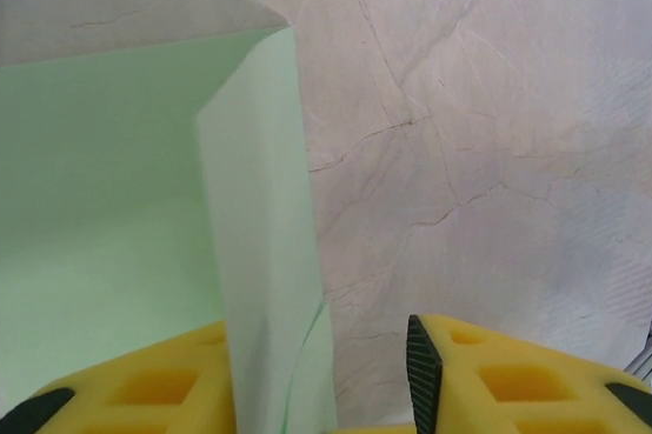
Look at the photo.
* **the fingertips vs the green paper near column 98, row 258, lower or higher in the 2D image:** lower
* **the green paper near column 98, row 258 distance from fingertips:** 2.5 in
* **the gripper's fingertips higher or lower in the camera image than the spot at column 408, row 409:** higher
